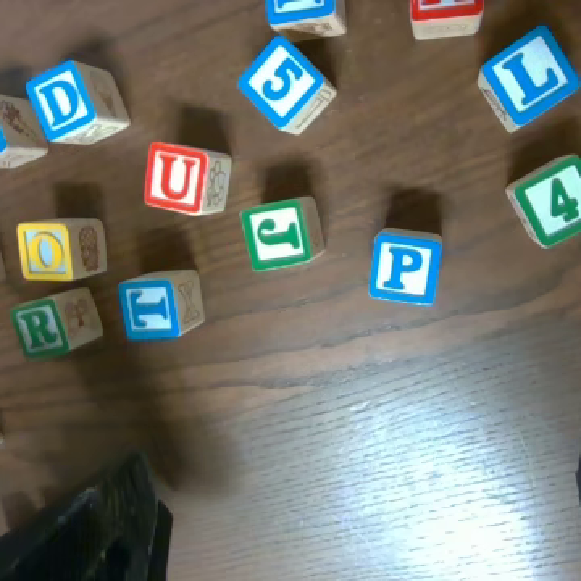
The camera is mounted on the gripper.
### If someone who confuses left with right were asked to point at the object on the right here, which would they point at, the red-faced cube seen at x=188, y=170 or the blue cube seen at x=407, y=250?
the red-faced cube

### If this photo were mirrored horizontally, would the red-faced cube seen at x=188, y=170 appear to the left or right of the blue cube seen at x=407, y=250?
right

### On which side of the yellow-faced cube seen at x=62, y=247, right or left as the camera sees it, should a brace go so it doesn't tip when the gripper pushes it sideways?
left

